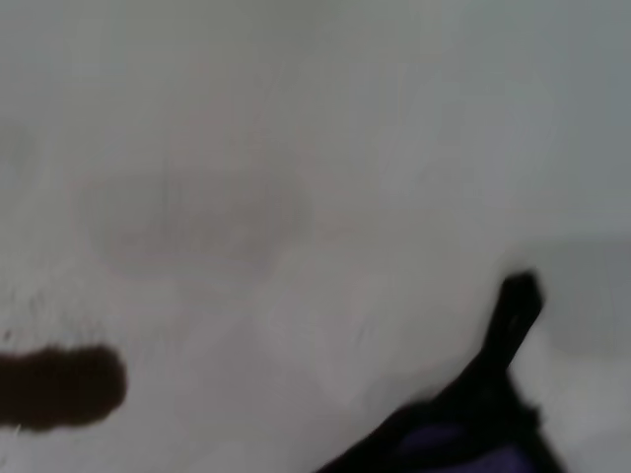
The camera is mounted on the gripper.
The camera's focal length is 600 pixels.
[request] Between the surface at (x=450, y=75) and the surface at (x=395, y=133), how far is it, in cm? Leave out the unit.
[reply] 4.7
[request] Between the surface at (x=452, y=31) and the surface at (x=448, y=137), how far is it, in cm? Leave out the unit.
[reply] 6.7
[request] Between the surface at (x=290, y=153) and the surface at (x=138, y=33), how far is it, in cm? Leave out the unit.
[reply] 12.9
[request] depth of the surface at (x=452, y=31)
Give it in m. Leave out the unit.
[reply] 0.341
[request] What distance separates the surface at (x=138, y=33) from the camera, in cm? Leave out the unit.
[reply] 36.2
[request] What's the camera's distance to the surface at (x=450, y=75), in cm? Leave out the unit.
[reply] 33.1
